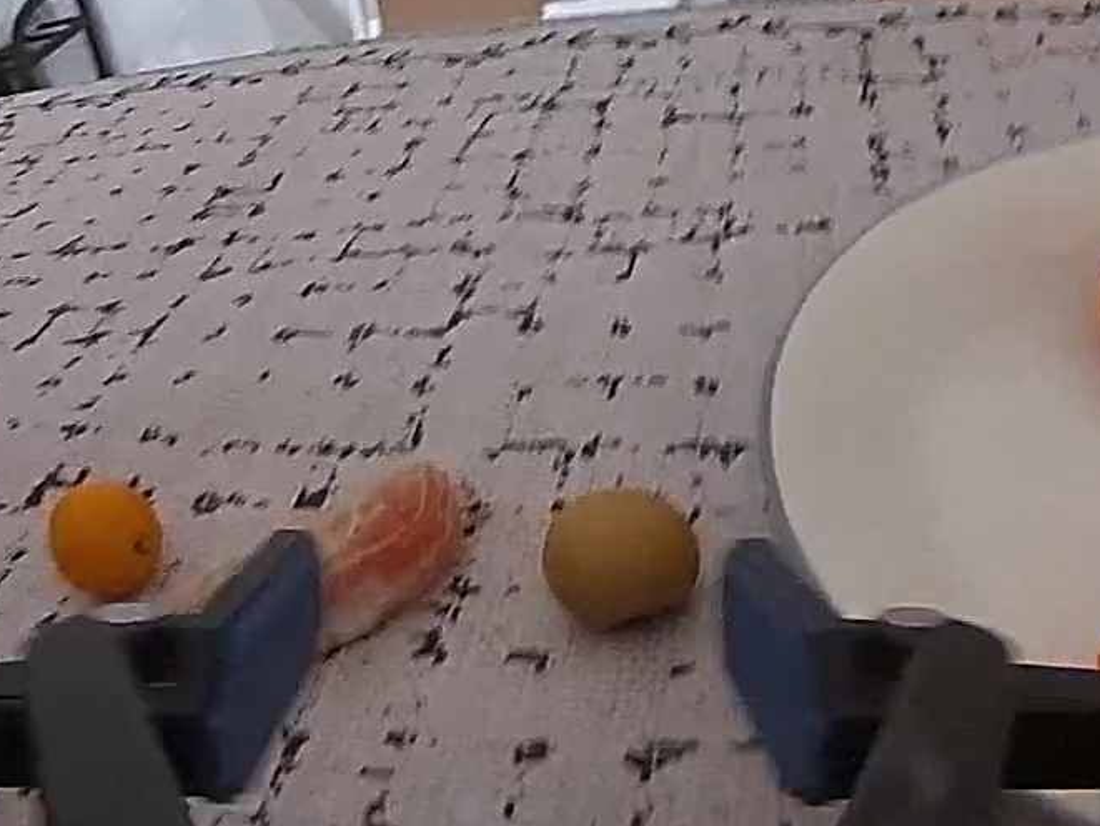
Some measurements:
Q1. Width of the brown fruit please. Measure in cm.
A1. Best guess: 2.9 centimeters.

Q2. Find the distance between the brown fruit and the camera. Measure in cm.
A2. The brown fruit sits about 21.4 centimeters away.

